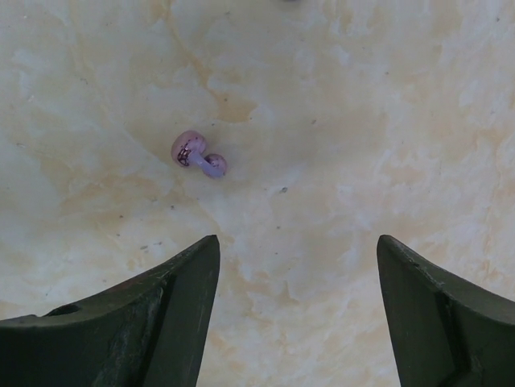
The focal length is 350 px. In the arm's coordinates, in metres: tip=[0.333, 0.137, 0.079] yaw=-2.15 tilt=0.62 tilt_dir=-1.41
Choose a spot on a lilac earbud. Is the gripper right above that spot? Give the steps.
Lilac earbud: pixel (190, 144)
Spot straight below the gripper: (247, 186)
Offset right in the image ≈ -0.030 m
Offset up in the image ≈ 0.034 m
Image right, in the arm's axes = (cos(yaw), sin(yaw)) = (cos(-2.15), sin(-2.15)) = (-0.547, -0.837)
Image up, in the arm's axes = (-sin(yaw), cos(yaw)) = (0.837, -0.547)
Move = offset right · image right + offset up · image up = -0.030 · (-0.547, -0.837) + 0.034 · (0.837, -0.547) = (0.045, 0.007) m
New position = tip + move = (0.333, 0.137) + (0.045, 0.007) = (0.378, 0.144) m
Distance to move = √(0.045² + 0.007²) = 0.046 m
Lined up (within 0.02 m)? 0.046 ≥ 0.02, so no
